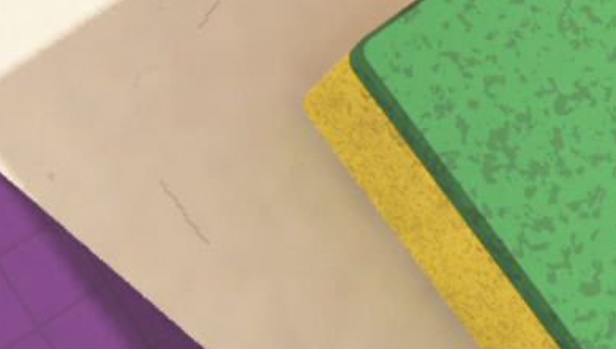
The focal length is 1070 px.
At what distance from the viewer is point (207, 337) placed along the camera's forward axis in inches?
7.93

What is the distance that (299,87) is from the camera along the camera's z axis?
216 mm

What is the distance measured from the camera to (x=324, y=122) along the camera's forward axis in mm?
209

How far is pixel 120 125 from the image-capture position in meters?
0.205

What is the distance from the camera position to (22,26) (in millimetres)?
203

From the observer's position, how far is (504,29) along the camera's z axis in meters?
0.190

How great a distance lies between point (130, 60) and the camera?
0.208 m

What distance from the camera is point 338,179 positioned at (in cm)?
21.5
